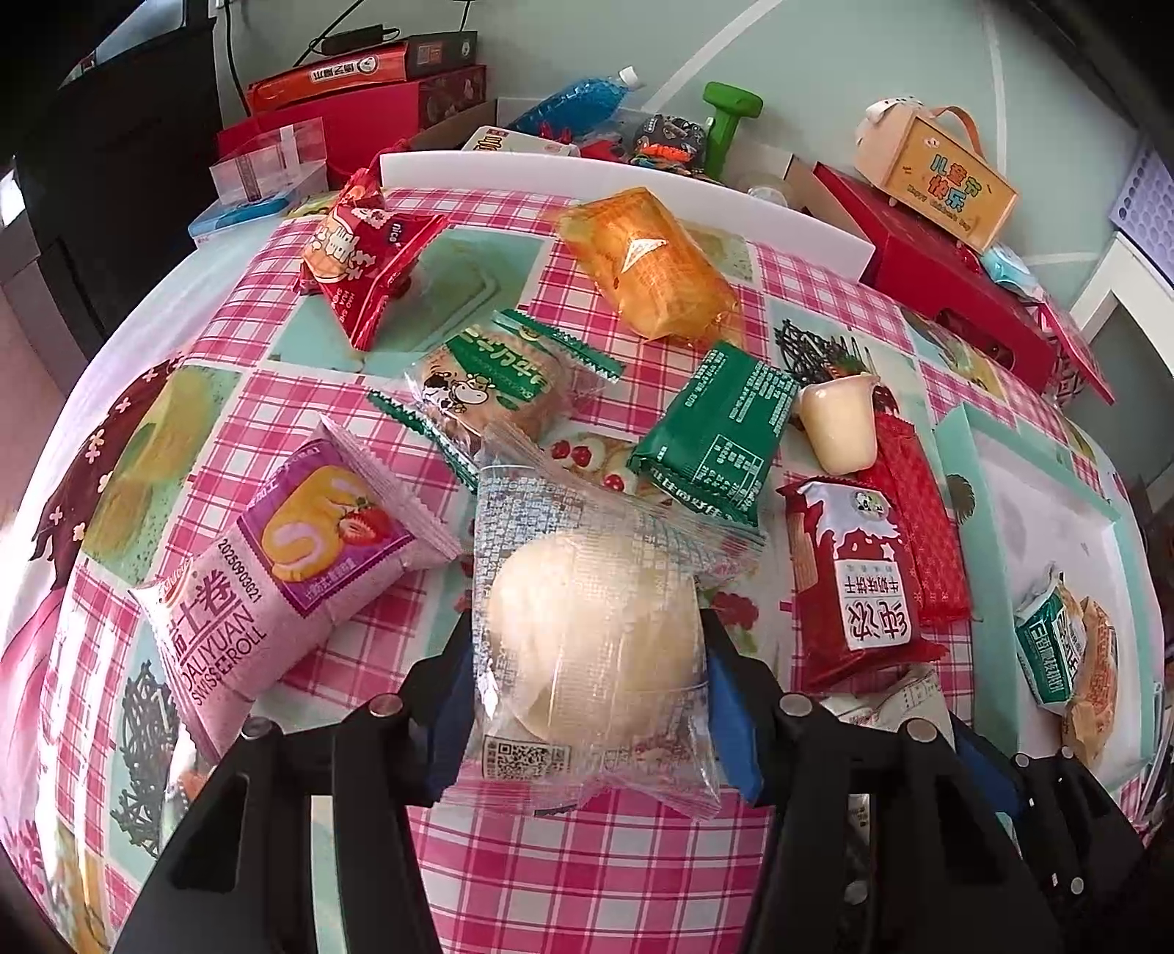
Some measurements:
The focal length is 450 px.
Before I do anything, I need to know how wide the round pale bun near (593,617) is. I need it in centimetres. about 4.5 cm
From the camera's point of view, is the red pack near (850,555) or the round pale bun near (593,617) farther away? the red pack
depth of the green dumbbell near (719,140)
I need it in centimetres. about 40.1 cm
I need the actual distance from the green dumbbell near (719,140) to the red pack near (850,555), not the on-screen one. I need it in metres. about 0.540 m
